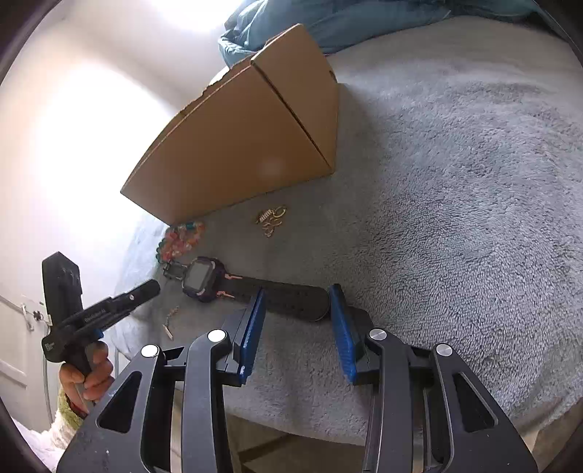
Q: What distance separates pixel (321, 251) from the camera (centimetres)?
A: Around 15.1cm.
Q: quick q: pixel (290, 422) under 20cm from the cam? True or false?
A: True
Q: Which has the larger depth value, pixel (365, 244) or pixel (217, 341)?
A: Pixel (365, 244) is farther.
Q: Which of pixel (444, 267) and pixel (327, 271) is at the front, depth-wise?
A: Pixel (444, 267), I think.
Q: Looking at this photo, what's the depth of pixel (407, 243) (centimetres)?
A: Pixel (407, 243) sits about 11.7cm away.
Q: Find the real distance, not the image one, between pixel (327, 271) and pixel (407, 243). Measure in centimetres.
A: They're about 5.2cm apart.
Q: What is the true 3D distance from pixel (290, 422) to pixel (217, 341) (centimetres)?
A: Somewhere around 7.8cm.
